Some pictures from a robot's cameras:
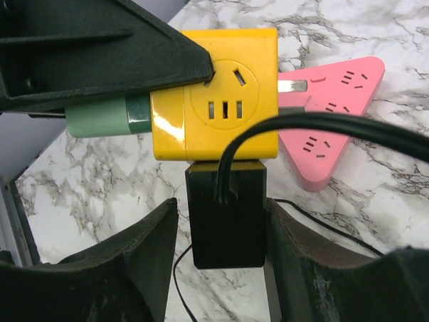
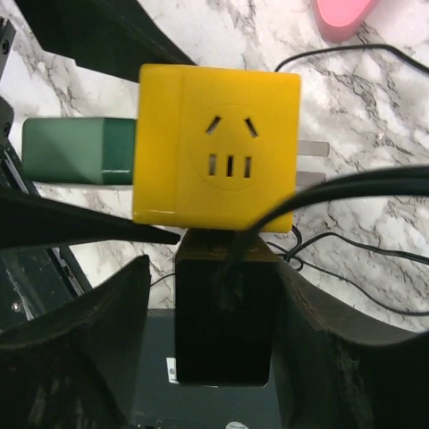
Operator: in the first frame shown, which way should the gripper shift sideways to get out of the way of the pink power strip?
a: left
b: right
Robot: a
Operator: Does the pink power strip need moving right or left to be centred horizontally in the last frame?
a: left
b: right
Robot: a
